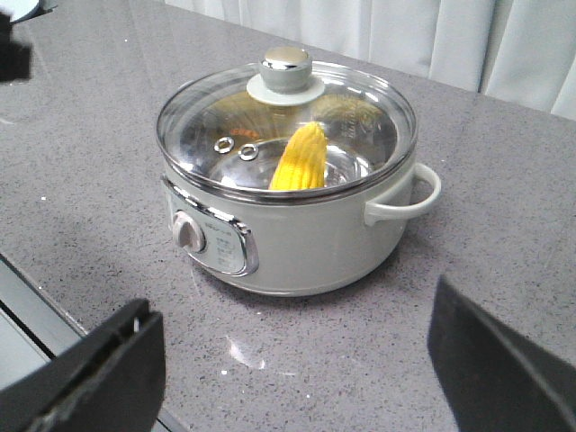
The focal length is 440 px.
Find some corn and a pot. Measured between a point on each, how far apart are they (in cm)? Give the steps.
Corn: pixel (302, 161), depth: about 44.1 cm
Pot: pixel (304, 242), depth: about 35.7 cm
Gap in the image plane: about 7.4 cm
Depth gap = 44.1 - 35.7 = 8.4 cm
Straight-line distance = sqrt(gap in the image plane^2 + depth gap^2) = sqrt(7.4^2 + 8.4^2) = 11.2 cm
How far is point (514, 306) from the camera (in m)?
0.42
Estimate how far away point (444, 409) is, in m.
0.35
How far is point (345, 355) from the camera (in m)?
0.39
